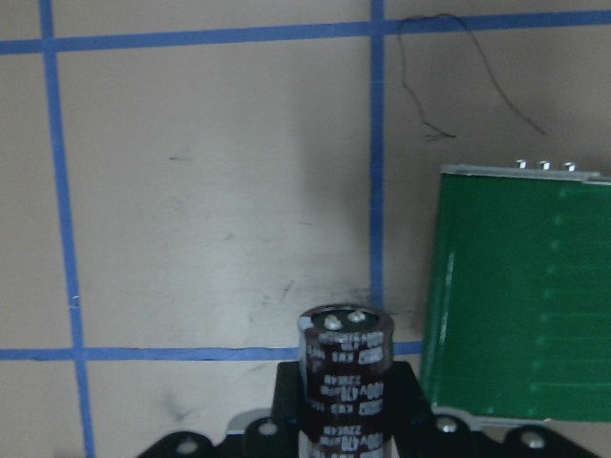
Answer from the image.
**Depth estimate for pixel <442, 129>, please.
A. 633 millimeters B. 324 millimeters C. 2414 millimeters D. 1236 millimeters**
B.

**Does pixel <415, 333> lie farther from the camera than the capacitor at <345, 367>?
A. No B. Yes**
B.

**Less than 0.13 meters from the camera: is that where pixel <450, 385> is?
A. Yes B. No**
B.

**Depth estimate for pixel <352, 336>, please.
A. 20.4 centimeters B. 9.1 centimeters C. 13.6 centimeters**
C.

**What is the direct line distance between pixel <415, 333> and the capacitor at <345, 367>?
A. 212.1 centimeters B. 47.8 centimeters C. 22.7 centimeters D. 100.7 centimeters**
C.

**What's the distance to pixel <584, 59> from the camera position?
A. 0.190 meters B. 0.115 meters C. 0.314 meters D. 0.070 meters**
C.

